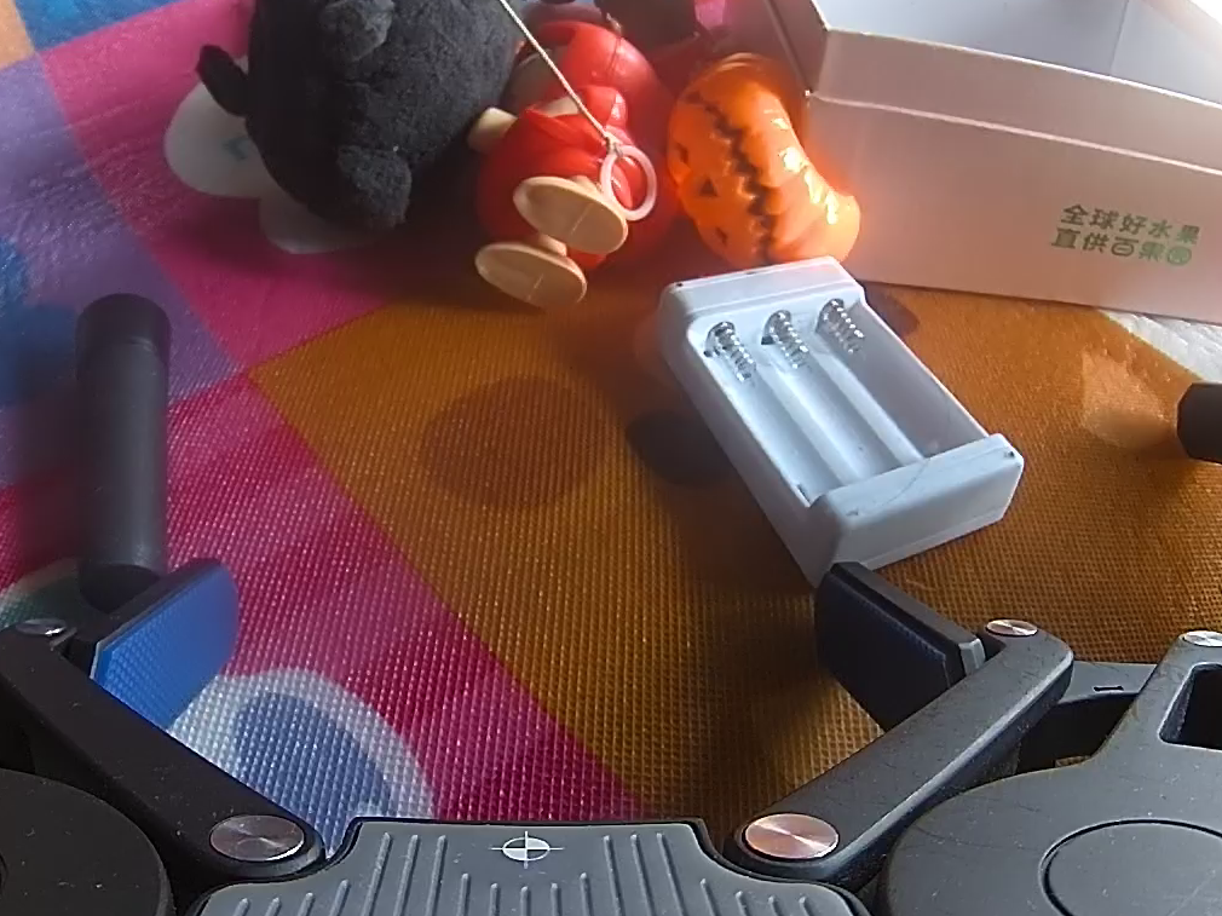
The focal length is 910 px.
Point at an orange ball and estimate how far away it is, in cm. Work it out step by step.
Position in the image: (744, 177)
Edges: (702, 72), (796, 259)
Span in the image = sqrt((796 - 702)**2 + (259 - 72)**2) = 209 px
True span ~ 5.1 cm
Distance from the camera = focal length * true span / span in the image = 910 * 5.1 / 209 = 22.2 cm
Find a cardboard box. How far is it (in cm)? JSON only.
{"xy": [1039, 122], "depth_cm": 19.4}
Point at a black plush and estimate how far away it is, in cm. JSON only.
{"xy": [381, 45], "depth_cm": 20.6}
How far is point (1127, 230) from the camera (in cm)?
20.5
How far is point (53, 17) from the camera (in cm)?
30.9
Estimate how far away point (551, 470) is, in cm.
18.5
